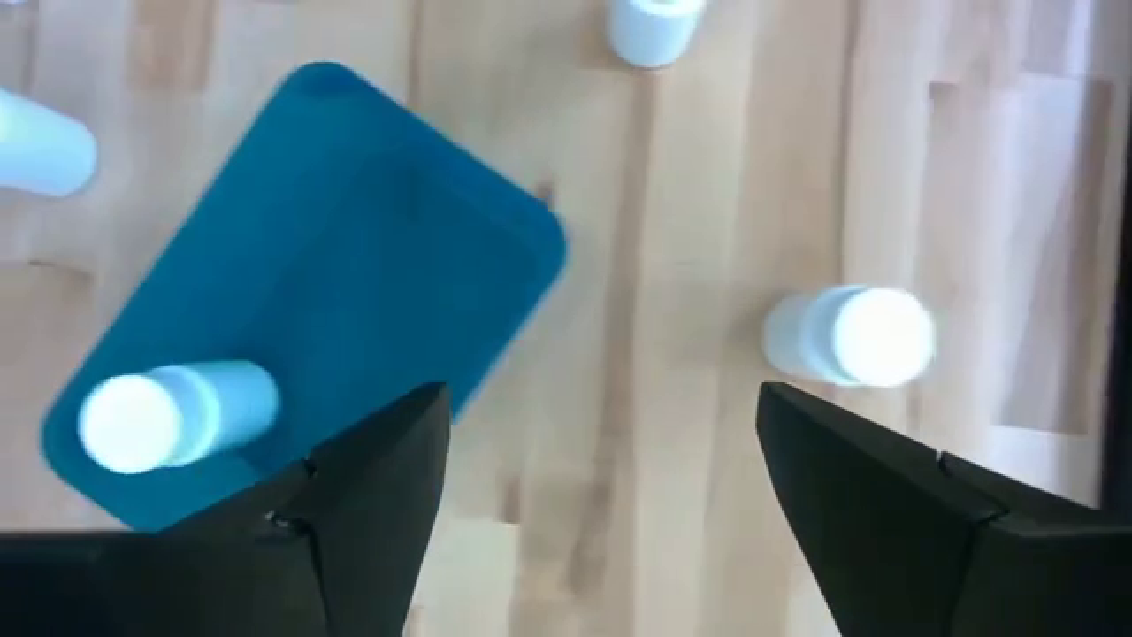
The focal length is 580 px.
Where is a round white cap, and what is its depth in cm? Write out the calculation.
Location: (881, 324)
Edges: (833, 337), (934, 337)
Apparent size = 934 - 833 = 101 px
Real size ≈ 3.5 cm
Distance from the camera = focal length · real size / apparent size = 580 · 3.5 / 101 = 20.1 cm
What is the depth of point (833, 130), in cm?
27.8
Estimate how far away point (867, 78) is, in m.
0.279
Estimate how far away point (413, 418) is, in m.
0.087
